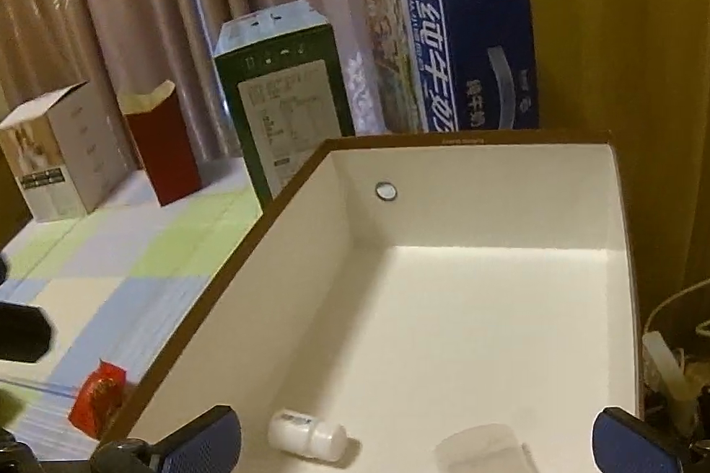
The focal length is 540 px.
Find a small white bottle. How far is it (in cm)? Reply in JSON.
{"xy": [307, 434], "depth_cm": 32.9}
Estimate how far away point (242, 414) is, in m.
0.341
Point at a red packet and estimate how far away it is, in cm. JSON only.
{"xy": [98, 396], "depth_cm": 38.8}
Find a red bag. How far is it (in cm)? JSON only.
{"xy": [158, 143], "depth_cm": 63.5}
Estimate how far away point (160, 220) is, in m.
0.656
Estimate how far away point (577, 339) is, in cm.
38.7
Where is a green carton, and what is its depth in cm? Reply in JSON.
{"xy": [281, 100], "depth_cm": 52.4}
